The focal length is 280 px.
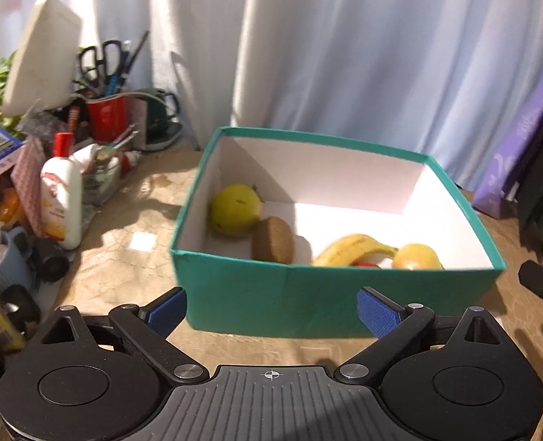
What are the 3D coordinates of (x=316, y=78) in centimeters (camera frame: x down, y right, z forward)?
(-26.9, 8.5, 48.2)

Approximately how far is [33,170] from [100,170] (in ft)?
0.405

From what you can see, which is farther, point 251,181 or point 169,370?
point 251,181

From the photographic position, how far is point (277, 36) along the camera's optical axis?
415mm

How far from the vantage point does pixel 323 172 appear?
1.206 feet

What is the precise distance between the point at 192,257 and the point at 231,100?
1.330 ft

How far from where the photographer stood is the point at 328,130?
567 millimetres

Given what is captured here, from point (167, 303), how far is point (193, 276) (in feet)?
0.262

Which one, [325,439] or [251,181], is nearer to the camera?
[325,439]

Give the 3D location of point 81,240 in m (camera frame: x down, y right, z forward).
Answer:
(0.027, -0.258, 0.318)

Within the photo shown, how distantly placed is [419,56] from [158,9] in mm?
527

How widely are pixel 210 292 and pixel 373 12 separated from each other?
0.523 m

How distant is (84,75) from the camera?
1.249ft

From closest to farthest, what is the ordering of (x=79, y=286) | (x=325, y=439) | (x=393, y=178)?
(x=325, y=439) → (x=79, y=286) → (x=393, y=178)

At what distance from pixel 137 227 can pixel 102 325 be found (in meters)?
0.284

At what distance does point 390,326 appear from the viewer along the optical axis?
0.327 feet

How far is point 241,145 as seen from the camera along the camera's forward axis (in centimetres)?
34.4

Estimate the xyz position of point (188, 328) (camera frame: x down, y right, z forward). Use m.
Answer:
(0.102, -0.079, 0.244)

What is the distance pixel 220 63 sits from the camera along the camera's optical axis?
44.5 centimetres

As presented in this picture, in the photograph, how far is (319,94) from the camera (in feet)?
1.663

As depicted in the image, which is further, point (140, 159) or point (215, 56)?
point (140, 159)

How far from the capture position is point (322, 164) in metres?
0.360

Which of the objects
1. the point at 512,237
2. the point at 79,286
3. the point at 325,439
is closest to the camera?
the point at 325,439
